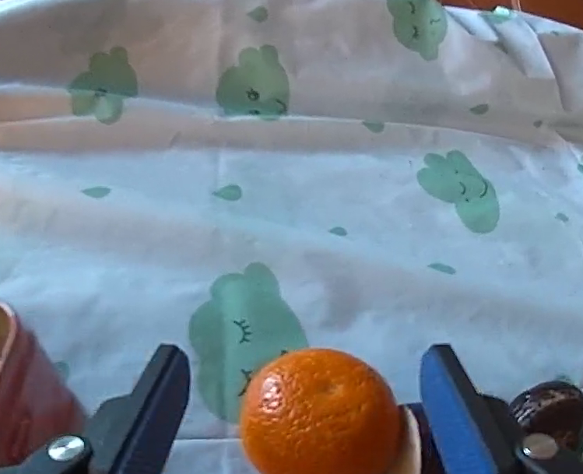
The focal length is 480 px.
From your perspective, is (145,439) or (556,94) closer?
(145,439)

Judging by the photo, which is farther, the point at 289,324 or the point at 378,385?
the point at 289,324

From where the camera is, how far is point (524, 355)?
17.4cm

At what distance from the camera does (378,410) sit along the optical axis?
124 millimetres

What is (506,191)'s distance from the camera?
0.249 metres

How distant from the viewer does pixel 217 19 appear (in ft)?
0.908

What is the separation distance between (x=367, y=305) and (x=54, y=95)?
209 millimetres

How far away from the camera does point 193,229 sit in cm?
20.3

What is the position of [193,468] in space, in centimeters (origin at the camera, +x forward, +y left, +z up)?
(13.5, 3.1, -7.2)

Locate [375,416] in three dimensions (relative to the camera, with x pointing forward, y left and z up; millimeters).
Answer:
(123, -23, -49)

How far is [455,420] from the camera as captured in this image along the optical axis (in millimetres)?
89

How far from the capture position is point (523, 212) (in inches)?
9.34

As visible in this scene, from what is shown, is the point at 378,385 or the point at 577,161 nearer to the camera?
the point at 378,385

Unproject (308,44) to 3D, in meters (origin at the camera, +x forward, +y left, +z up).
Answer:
(0.284, -0.010, 0.122)

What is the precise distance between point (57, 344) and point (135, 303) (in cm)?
3.5

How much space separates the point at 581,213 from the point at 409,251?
0.122 m

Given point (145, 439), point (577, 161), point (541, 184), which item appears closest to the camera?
point (145, 439)

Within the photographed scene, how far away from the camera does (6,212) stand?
0.199m

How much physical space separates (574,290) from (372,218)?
0.107 m

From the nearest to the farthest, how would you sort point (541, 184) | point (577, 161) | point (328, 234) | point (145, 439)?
point (145, 439) → point (328, 234) → point (541, 184) → point (577, 161)

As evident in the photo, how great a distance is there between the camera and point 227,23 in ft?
0.910

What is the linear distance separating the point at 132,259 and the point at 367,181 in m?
0.123

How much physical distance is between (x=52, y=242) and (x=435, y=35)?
0.270 metres
